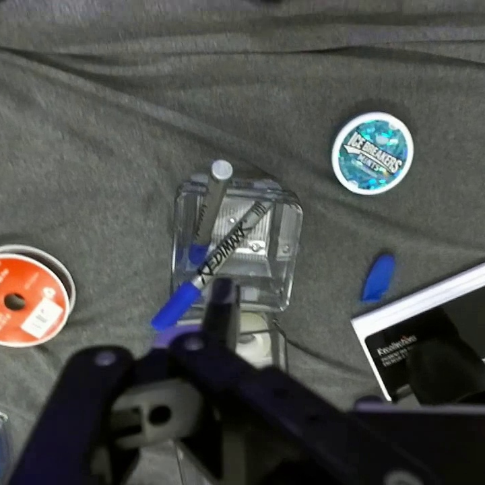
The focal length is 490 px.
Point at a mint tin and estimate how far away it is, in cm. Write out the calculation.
Position in the image: (372, 153)
Endpoints: (372, 112), (372, 195)
Apparent size = 195 − 112 = 83 px
Actual size ≈ 7.8 cm
Depth = focal length × actual size ÷ apparent size = 490 × 7.8 ÷ 83 = 46.0 cm
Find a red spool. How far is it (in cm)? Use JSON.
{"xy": [13, 302], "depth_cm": 48.1}
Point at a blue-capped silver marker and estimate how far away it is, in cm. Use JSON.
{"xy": [229, 250], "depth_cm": 41.9}
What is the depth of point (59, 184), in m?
0.464
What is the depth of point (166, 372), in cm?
11.2
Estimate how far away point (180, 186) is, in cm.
47.5
